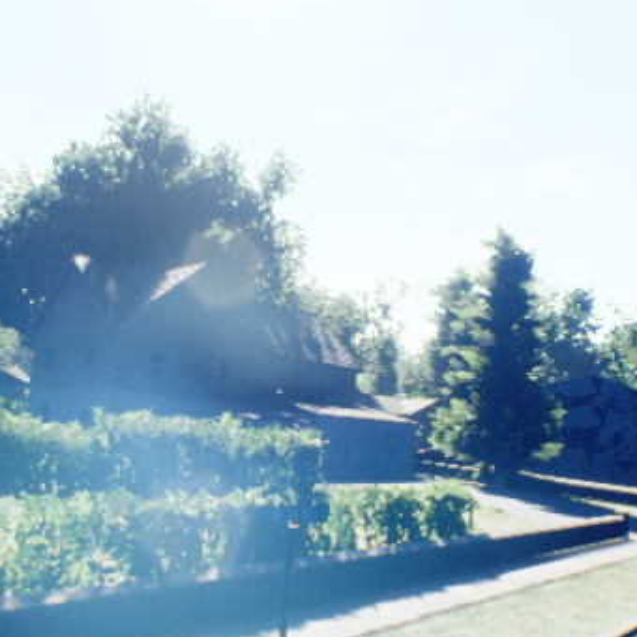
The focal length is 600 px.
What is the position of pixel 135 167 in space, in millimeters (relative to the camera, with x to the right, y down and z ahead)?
(-16416, -13327, 52746)

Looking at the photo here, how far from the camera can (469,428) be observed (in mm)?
40910

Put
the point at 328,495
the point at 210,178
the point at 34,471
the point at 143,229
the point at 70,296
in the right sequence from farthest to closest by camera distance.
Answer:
the point at 210,178
the point at 143,229
the point at 70,296
the point at 34,471
the point at 328,495

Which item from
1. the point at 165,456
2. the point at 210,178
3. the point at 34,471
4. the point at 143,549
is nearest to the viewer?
the point at 143,549

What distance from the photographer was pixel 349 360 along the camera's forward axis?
44909 millimetres

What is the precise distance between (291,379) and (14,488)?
2305 centimetres

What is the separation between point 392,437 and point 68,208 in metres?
30.0

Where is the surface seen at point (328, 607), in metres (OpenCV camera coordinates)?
(0.15, 4.89, 9.87)

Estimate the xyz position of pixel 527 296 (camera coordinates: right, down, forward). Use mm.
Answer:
(12233, -1080, 39673)

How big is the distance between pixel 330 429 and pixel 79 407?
46.5ft

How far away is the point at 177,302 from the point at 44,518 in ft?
85.4

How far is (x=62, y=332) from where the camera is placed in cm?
3350

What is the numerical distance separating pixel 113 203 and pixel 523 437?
35.9 m

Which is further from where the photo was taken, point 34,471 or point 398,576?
point 34,471

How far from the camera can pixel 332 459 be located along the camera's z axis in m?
34.4

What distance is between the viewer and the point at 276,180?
55147 mm

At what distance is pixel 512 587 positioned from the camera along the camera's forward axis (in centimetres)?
1305

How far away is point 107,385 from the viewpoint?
1155 inches

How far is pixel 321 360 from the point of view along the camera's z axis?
4161cm

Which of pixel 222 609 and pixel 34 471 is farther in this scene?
pixel 34 471

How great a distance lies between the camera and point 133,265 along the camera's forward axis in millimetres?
47037

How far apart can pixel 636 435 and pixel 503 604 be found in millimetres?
50391

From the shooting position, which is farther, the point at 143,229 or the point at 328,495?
the point at 143,229
